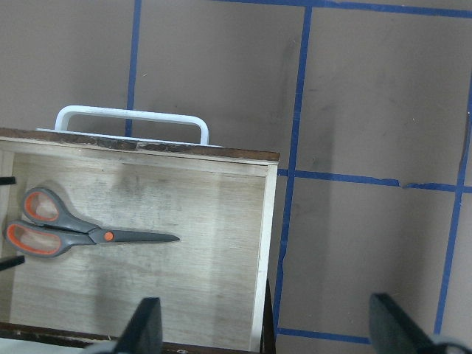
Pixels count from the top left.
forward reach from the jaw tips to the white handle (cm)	23
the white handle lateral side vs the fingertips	left
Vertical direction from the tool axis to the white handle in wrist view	up
